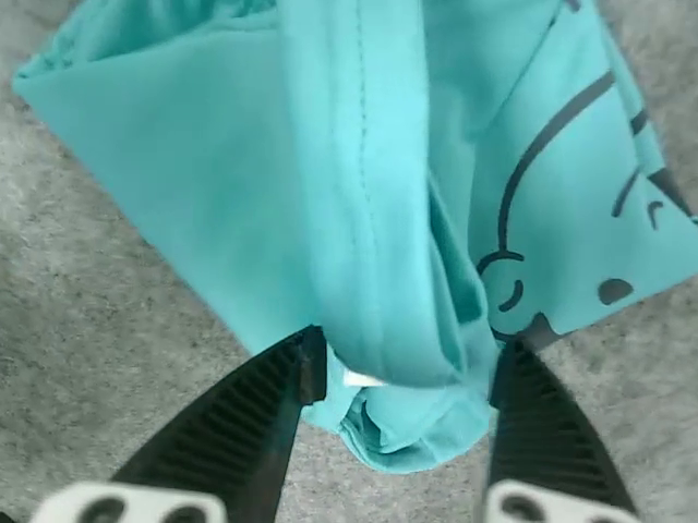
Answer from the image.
Judging by depth only, is the teal shirt at x=328, y=175 nearer to the viewer than the spot at x=578, y=454? Reply YES or NO.
NO
Judging by depth only, is the spot at x=165, y=23 nearer to the viewer than the spot at x=116, y=449? Reply YES or NO.
YES
Judging by depth only, is the spot at x=584, y=345 nearer to the viewer than the spot at x=481, y=67? Reply YES or NO.
NO
Estimate how far from the lens the spot at x=84, y=380 is.
I'd estimate 7.6in.
